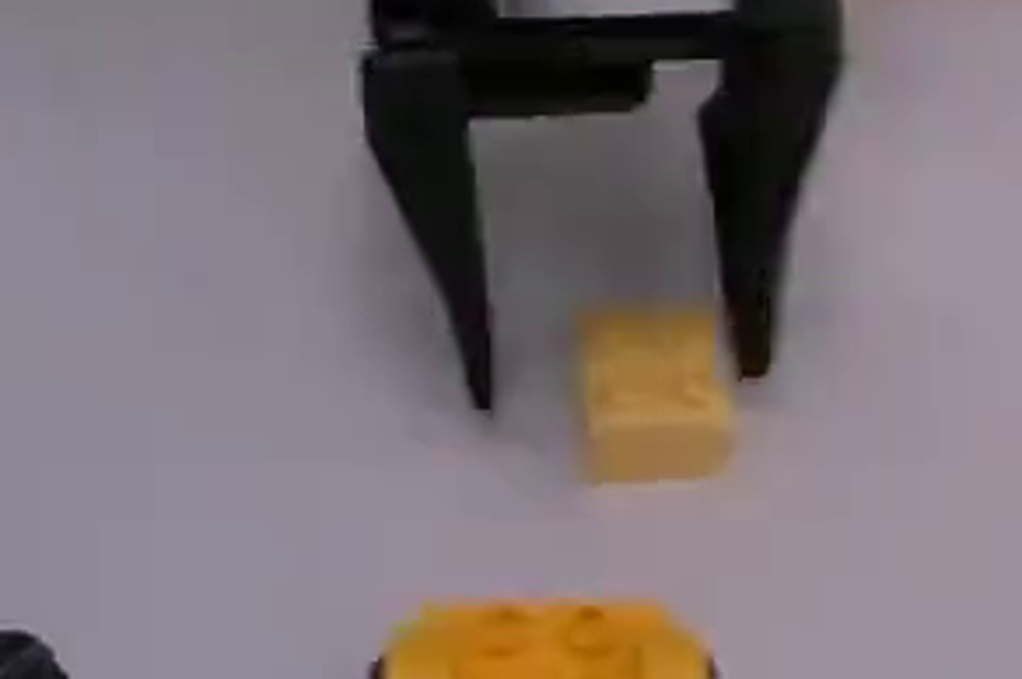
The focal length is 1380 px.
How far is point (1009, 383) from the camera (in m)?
0.347
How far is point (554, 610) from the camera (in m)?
0.257
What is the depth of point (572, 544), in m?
0.293
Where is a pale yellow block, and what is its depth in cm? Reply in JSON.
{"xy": [656, 369], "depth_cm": 30.8}
